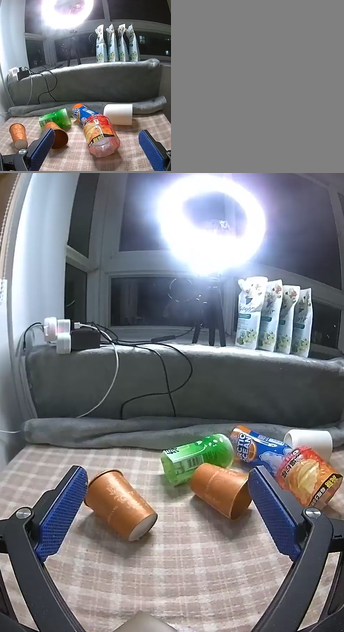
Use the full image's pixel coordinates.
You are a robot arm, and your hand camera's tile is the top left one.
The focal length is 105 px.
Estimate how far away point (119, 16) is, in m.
0.880
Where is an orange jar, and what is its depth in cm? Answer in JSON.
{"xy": [101, 136], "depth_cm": 22.7}
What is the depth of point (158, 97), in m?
0.415
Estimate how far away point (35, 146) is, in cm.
7.4
